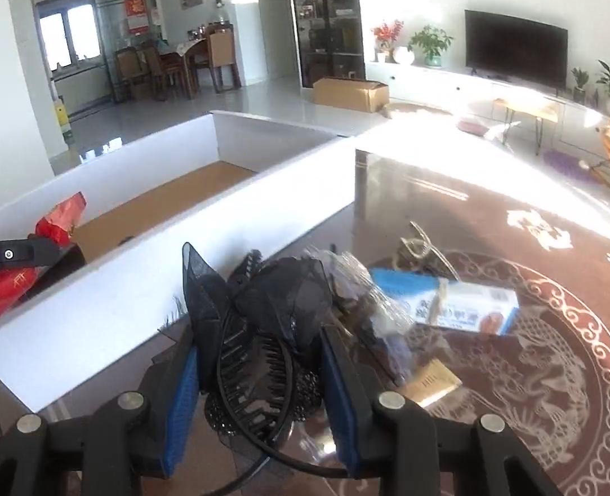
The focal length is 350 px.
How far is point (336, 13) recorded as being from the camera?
2783mm

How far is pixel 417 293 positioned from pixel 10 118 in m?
2.129

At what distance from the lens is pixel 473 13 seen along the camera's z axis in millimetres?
2063

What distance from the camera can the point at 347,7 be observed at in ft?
8.759

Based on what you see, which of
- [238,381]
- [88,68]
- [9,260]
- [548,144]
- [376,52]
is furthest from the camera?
[88,68]

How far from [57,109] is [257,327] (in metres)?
3.967

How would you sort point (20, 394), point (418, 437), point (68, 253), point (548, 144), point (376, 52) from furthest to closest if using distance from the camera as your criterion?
point (376, 52) → point (548, 144) → point (68, 253) → point (20, 394) → point (418, 437)

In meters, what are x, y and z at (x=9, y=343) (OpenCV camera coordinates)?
(-0.229, 0.078, 0.192)

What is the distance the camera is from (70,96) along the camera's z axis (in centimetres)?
386.1

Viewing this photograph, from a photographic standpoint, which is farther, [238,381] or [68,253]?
[68,253]

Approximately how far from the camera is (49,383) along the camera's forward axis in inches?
9.07

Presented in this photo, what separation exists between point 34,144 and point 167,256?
6.411 ft

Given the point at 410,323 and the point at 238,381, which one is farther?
the point at 410,323

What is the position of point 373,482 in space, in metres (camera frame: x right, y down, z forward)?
(0.052, 0.159, 0.196)

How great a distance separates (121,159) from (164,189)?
9.8 cm

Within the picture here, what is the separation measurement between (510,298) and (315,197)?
0.260m

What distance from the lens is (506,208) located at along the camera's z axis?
474mm

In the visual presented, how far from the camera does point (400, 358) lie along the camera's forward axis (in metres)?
0.252

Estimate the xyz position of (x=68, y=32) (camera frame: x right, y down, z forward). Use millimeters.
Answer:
(-3226, -3113, 3345)

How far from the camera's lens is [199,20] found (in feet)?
12.995

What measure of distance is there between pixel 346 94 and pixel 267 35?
7.094 ft

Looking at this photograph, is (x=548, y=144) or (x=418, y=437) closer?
(x=418, y=437)

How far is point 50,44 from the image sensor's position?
10.645ft
